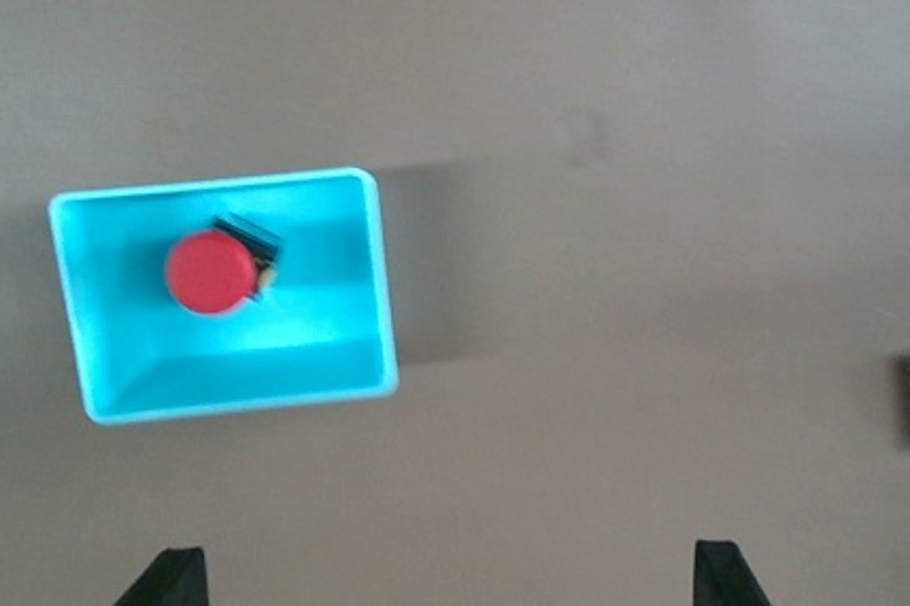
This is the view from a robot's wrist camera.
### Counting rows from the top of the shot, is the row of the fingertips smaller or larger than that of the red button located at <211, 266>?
Larger.

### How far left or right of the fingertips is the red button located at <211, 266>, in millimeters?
117 mm left.

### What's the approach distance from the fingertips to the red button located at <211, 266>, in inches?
~7.5 in.

